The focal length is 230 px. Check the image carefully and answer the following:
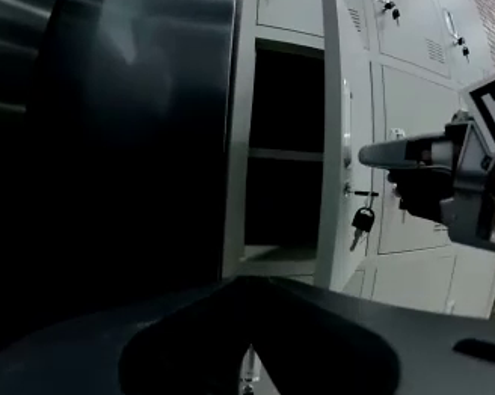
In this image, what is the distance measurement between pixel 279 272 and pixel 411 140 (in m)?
0.302

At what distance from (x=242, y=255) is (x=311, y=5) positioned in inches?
20.92

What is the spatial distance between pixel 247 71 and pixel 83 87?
27.8 centimetres

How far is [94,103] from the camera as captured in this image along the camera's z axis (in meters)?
0.187

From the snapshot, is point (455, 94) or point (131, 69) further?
point (455, 94)

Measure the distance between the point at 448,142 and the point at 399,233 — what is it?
1.114 feet

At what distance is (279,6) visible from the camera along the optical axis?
1.202 ft

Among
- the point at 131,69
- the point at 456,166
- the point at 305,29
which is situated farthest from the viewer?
the point at 305,29

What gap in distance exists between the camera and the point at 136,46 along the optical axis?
18.7 cm

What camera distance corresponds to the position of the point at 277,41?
1.230 ft

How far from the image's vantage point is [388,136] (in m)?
0.423

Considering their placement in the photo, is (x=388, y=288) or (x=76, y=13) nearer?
(x=76, y=13)

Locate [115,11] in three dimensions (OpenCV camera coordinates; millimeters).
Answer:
(-144, -198, 177)

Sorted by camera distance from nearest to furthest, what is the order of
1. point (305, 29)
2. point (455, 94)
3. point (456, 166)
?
point (456, 166) → point (305, 29) → point (455, 94)

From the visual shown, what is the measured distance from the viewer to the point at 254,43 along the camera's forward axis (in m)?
0.368

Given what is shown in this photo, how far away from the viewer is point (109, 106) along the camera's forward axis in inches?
7.48

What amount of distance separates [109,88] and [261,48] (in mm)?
325

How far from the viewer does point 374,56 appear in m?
0.405

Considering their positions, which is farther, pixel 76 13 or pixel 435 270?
pixel 435 270

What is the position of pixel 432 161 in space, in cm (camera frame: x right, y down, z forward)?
(17.7, -3.0, 18.0)

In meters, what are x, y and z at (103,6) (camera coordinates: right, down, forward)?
(-0.161, -0.206, 0.174)

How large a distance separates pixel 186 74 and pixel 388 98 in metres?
0.437

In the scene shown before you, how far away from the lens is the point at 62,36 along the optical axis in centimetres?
17.1
